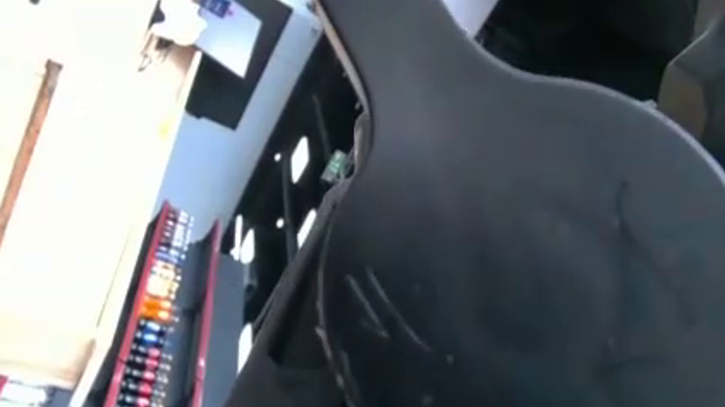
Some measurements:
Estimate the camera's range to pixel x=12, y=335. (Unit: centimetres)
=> Close to 91.5 cm.
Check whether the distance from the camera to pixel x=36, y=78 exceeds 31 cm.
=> yes
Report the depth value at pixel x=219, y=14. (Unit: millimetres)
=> Close to 1940 mm.
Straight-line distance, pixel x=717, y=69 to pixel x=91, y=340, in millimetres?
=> Around 928 mm, point to point.
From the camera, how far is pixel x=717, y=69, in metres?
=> About 0.190 m from the camera.
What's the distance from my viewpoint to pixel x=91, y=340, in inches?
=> The camera is 35.2 in from pixel x=91, y=340.
